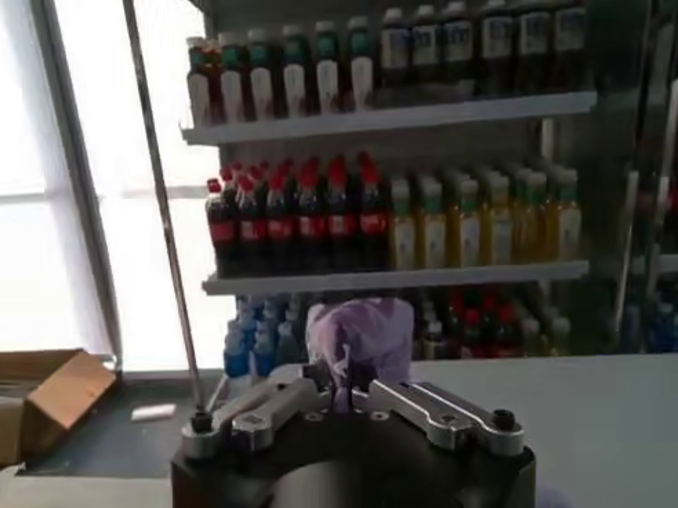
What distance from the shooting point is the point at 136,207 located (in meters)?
1.765

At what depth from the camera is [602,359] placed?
0.541m

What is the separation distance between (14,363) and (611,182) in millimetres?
2271

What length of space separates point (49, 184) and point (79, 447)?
102.3 centimetres

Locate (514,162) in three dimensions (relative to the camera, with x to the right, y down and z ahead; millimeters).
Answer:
(444, -233, 1191)

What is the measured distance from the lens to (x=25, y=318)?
1941 millimetres

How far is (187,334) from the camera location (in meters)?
1.041

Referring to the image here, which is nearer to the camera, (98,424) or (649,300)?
(649,300)

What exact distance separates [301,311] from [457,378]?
29.25 inches

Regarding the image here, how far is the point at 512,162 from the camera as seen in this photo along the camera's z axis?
118.9cm

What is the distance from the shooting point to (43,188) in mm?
1764

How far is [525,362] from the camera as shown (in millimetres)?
548

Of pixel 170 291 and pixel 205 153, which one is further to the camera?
pixel 170 291

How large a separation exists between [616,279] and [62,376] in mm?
1786

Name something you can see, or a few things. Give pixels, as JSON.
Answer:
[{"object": "purple T-shirt", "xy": [361, 334]}]

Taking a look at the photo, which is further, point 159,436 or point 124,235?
point 124,235

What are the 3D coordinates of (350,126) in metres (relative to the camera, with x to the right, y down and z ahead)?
(0.023, -0.283, 1.018)

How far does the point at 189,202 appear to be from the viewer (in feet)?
5.364
